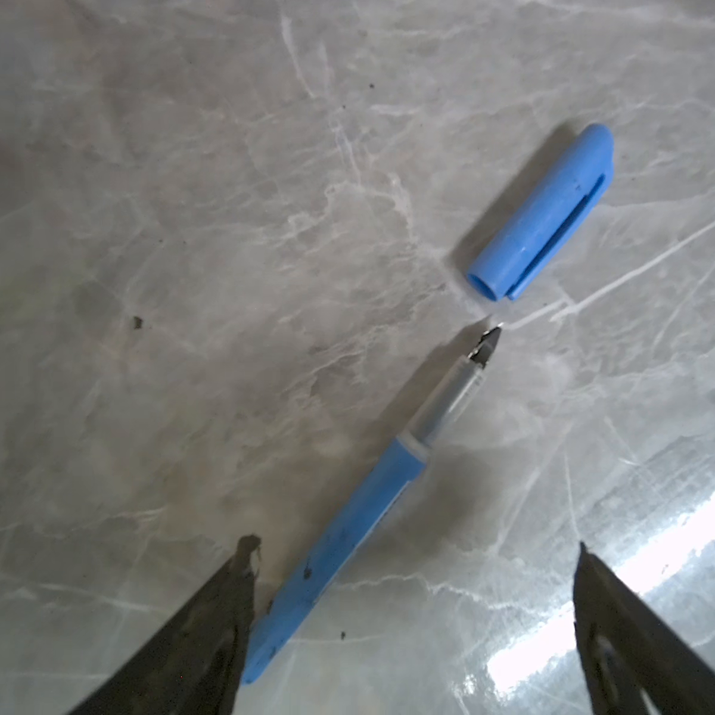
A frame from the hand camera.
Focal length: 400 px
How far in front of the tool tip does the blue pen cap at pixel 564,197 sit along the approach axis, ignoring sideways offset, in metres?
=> 0.06
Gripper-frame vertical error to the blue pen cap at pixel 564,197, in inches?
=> up 3
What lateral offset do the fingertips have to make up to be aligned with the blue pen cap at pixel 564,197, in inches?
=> right 2
